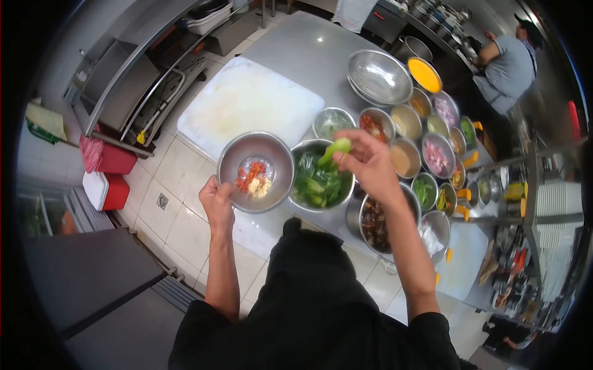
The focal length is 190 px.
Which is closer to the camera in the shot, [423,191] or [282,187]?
[282,187]

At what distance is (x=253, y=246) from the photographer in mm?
1322

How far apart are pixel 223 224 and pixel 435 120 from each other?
76.5 centimetres

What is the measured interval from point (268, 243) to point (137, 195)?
1.22 m

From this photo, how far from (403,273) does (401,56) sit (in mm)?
1507

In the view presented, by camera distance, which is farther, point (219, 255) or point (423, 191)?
point (423, 191)

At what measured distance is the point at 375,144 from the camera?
0.878ft

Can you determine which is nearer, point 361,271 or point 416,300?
point 416,300

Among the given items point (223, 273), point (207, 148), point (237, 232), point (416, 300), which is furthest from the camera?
point (237, 232)

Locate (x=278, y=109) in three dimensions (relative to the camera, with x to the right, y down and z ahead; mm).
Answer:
(-85, -225, 536)

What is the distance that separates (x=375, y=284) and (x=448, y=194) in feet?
3.75

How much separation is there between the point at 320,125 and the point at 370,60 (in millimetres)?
342

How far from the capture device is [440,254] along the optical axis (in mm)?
482

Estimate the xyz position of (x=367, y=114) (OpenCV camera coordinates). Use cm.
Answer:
(19.6, -22.3, 56.2)

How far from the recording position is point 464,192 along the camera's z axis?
502 millimetres

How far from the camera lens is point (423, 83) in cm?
52.3

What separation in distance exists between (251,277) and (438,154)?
1.61m

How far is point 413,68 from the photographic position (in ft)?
1.70

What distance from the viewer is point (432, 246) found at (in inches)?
19.49

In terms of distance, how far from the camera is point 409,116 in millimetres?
563

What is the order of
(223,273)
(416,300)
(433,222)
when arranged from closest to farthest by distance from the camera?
(416,300)
(223,273)
(433,222)

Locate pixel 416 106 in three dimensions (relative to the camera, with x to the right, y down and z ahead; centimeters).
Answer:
(42.2, -29.7, 59.7)

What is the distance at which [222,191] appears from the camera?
0.31 metres
